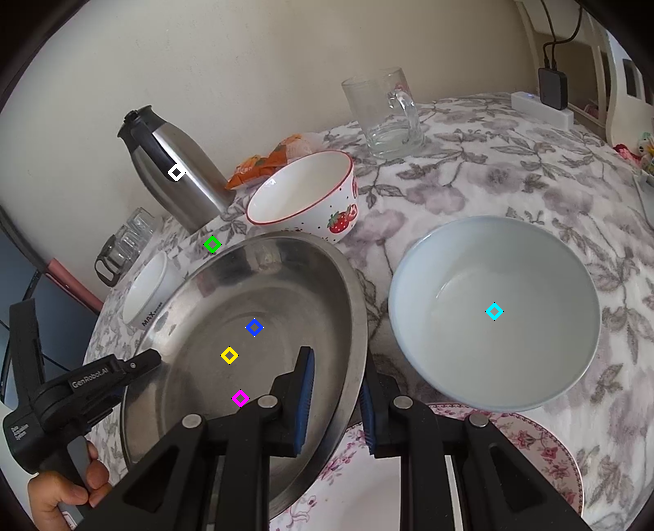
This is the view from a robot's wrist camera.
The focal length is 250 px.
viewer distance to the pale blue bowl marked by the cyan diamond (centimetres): 12.4
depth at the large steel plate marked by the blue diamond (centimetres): 18.5
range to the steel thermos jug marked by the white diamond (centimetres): 29.3
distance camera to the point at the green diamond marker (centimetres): 35.1
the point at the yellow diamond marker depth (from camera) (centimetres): 18.1
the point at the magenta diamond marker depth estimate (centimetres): 15.6
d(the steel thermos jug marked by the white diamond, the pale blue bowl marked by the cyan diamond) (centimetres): 41.1
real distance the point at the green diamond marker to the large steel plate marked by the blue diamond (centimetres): 22.9
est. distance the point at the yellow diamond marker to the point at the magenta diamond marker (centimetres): 3.8
